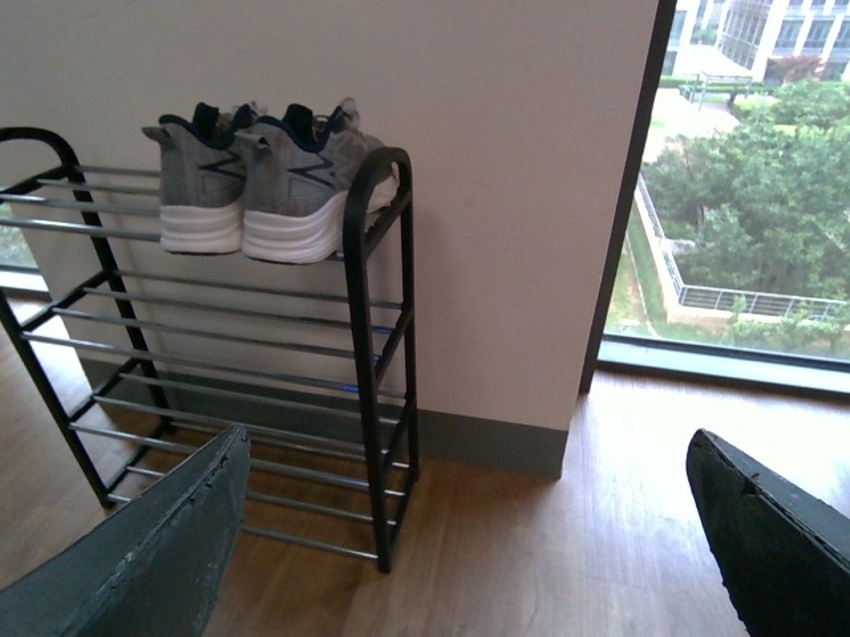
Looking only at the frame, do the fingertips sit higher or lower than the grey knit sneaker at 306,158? Lower.
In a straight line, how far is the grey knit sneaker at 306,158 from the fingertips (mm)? 399 millimetres.
